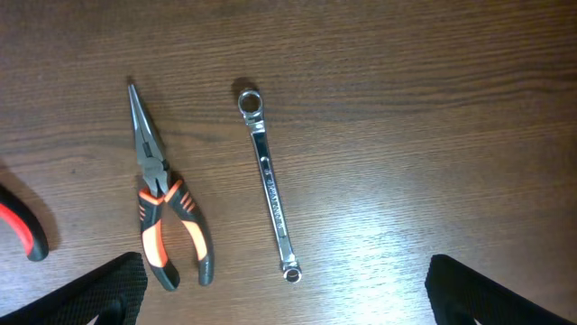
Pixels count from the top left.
<question>To reach the wrench seen at <253, 116>, how far do I go left or right, up or down, forward or back?
a: left 1 inch, then up 0 inches, then forward 5 inches b: right 1 inch, then up 0 inches, then forward 5 inches</question>
<answer>a: left 1 inch, then up 0 inches, then forward 5 inches</answer>
<question>Robot, how far forward along the gripper's pointing direction is the handle seen at <178, 199> from your fingertips?
a: 5 inches b: 1 inch c: 8 inches d: 3 inches</question>
<answer>a: 5 inches</answer>
<question>left or right to line up w/ the handle seen at <178, 199>?
a: right b: left</question>
<answer>b: left</answer>
